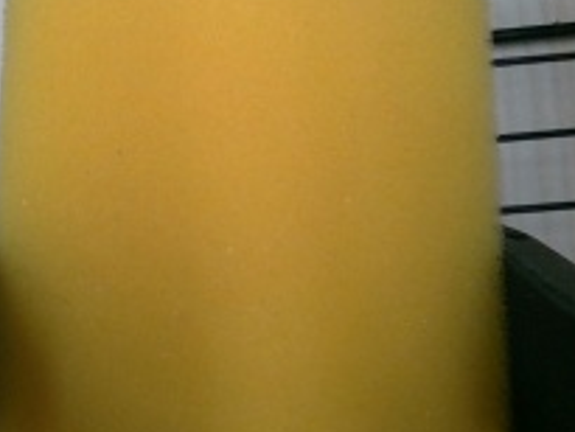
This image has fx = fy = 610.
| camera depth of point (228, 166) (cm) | 7.8 |
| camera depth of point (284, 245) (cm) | 7.8 |
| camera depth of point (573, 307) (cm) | 7.7 |
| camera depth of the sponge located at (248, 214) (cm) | 7.8 |
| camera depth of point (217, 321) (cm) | 7.6 |
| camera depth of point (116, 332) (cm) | 7.4 |
